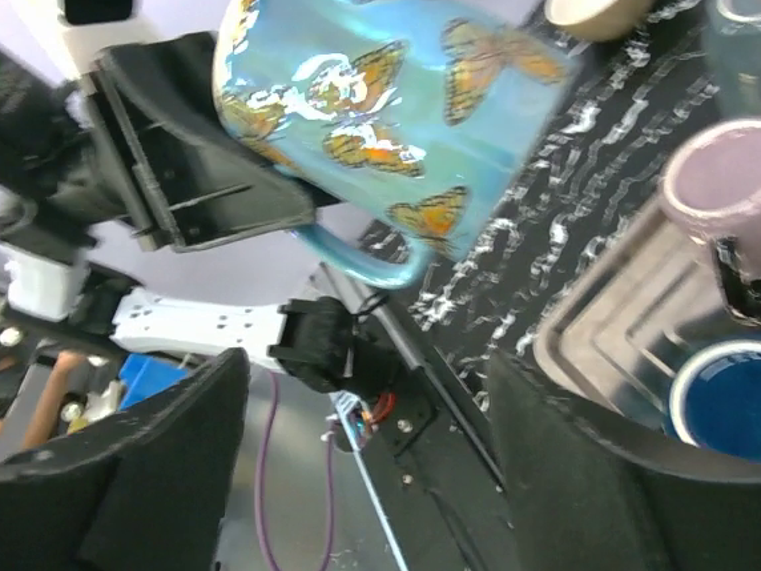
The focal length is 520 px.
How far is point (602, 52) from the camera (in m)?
0.58
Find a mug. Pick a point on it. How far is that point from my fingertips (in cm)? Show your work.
Where the fingertips would meet: at (364, 357), depth: about 14.9 cm
Mug: at (725, 189), depth: about 31.7 cm
Forward = object depth - fingertip depth = 31.7 - 14.9 = 16.8 cm
Right of the fingertips: about 22.0 cm
Down from the fingertips: about -8.1 cm
Distance = sqrt(forward^2 + right^2 + down^2) = sqrt(16.8^2 + 22.0^2 + (-8.1)^2) = 28.8 cm
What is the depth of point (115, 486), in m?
0.07
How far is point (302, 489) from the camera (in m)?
0.65
